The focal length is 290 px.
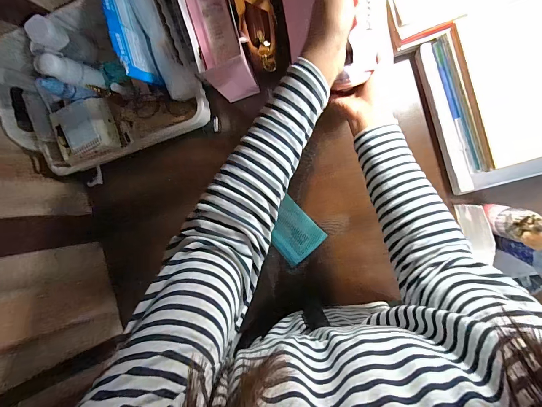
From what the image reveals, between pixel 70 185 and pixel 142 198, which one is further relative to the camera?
pixel 142 198

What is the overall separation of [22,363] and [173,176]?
49.6cm

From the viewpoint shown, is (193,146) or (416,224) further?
(193,146)

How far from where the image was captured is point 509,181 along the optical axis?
22.74 inches

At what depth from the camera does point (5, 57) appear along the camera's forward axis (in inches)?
21.91

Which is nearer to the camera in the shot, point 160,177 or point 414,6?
point 414,6

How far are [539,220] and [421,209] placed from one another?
0.775 feet

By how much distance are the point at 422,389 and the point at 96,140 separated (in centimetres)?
65.1

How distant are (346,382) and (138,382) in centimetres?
15.4

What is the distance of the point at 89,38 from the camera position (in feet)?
1.880

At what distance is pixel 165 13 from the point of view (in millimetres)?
498

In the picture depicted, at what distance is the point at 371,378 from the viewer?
23.4 cm

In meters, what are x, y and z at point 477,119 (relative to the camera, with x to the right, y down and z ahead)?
(0.359, -0.147, 0.507)

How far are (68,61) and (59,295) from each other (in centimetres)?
50.6

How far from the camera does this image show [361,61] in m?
0.428

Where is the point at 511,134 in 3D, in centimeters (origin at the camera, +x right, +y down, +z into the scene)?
(44.8, -13.1, 54.7)

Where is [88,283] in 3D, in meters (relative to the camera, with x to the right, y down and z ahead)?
(-0.450, 0.193, 0.736)

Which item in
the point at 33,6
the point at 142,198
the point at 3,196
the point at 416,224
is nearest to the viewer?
the point at 416,224

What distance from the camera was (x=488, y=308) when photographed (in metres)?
0.263

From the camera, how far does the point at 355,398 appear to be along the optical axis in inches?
8.78

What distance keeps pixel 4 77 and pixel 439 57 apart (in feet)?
2.748

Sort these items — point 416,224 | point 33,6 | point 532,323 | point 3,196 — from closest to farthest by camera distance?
1. point 532,323
2. point 416,224
3. point 33,6
4. point 3,196

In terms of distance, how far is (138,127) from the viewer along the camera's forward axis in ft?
1.965
